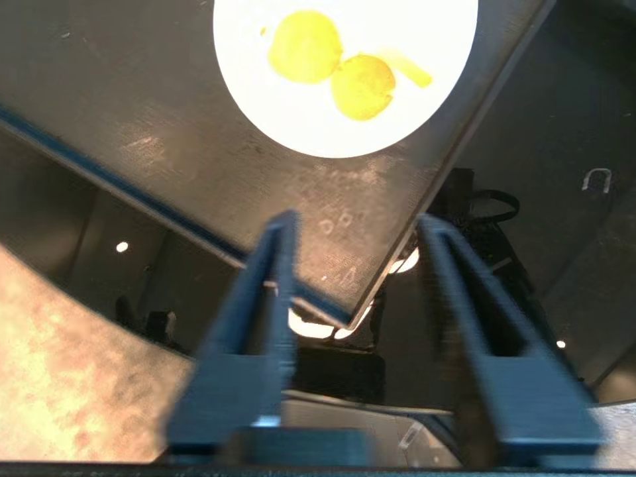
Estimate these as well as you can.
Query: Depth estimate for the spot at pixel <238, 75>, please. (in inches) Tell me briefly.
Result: Looks like 8.2 inches.
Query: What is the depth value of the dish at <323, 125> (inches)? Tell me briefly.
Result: It's about 9.0 inches away.
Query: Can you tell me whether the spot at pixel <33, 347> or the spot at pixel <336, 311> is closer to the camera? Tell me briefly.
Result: The spot at pixel <336, 311> is closer to the camera.
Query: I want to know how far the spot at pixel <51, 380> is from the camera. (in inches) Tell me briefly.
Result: I'd estimate 37.5 inches.
